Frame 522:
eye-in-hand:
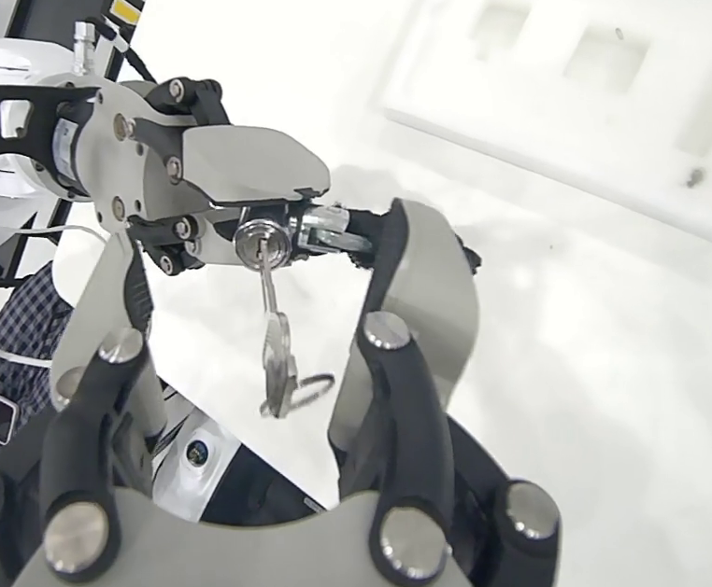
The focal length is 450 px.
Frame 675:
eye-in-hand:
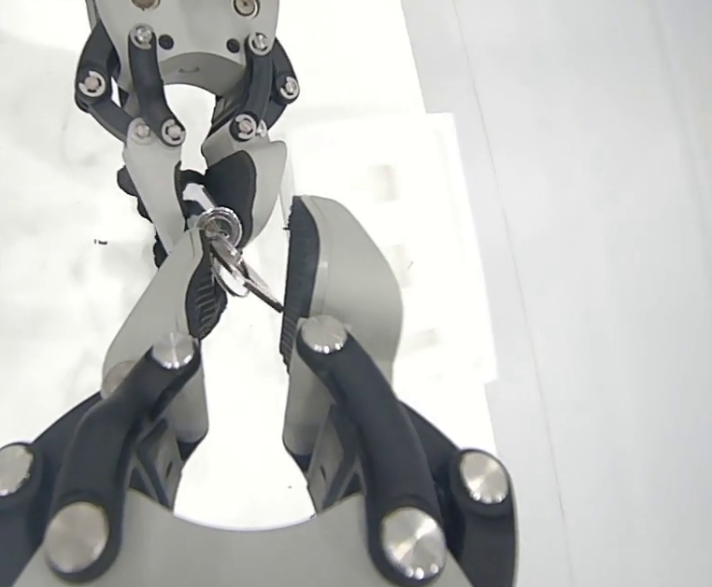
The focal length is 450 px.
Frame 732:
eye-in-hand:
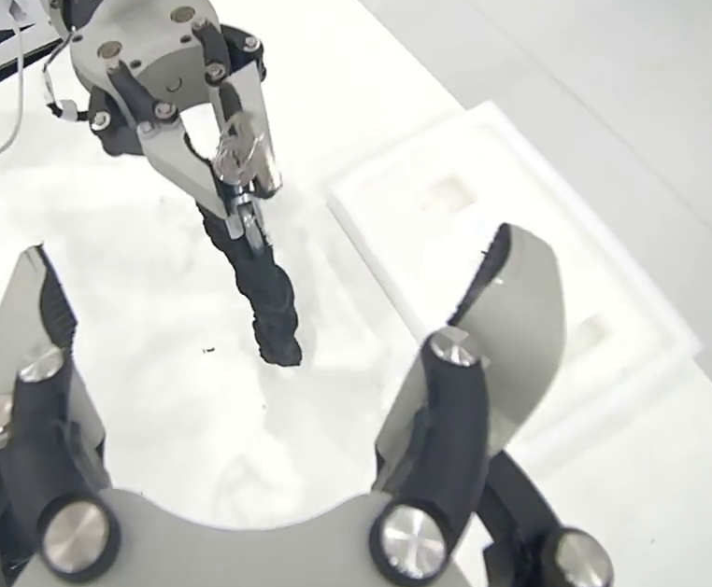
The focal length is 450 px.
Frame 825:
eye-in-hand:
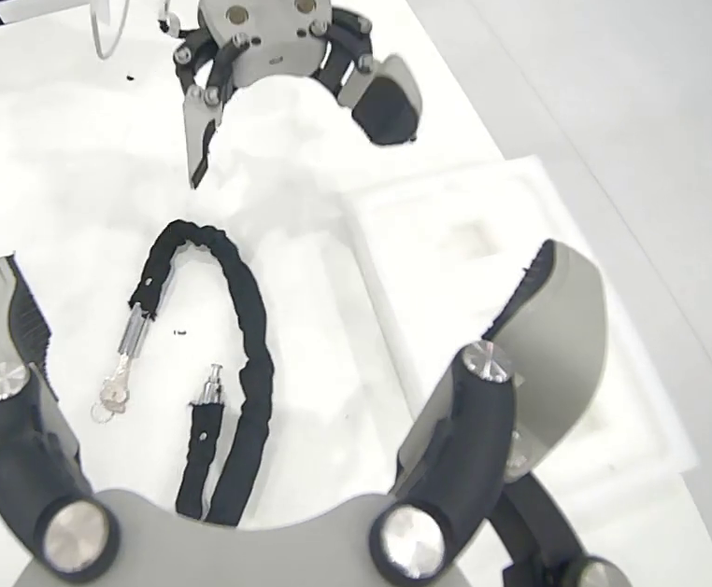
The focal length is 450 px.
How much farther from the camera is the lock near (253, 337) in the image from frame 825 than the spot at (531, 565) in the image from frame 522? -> 0.328 m
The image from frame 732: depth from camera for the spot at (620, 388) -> 0.440 m
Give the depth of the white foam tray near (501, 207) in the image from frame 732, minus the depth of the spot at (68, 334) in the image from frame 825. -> 0.082 m
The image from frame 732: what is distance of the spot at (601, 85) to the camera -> 1.302 m
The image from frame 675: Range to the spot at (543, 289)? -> 1.500 m
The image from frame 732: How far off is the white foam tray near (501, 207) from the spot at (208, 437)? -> 0.368 m
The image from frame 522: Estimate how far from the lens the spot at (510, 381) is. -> 0.447 m
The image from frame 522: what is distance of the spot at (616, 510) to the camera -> 0.429 m
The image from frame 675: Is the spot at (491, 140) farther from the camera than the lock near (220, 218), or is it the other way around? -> the spot at (491, 140)
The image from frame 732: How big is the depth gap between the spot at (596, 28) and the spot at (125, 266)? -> 0.892 m
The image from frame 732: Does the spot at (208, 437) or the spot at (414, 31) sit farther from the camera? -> the spot at (414, 31)
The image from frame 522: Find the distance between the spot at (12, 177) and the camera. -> 0.243 m
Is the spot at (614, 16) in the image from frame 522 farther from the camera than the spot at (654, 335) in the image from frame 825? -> no
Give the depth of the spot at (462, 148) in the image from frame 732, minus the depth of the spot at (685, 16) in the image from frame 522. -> 0.120 m
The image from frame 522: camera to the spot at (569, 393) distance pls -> 0.434 m
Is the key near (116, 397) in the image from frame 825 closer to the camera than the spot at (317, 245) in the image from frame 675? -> no
